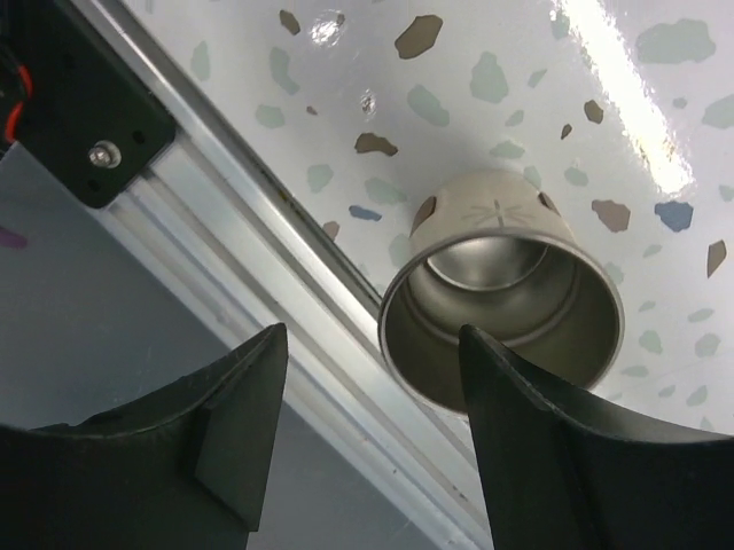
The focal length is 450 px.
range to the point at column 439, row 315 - 0.207 m
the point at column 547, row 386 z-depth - 0.092 m
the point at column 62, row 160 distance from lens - 0.220 m
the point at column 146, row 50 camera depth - 0.198 m
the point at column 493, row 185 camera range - 0.178 m
